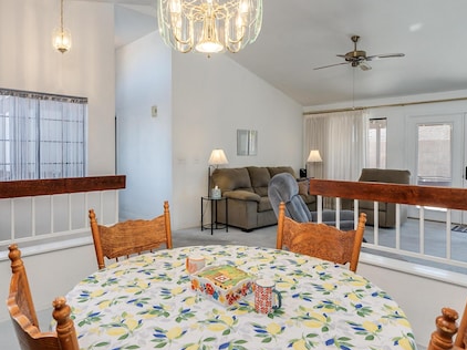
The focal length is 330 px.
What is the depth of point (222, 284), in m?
1.189
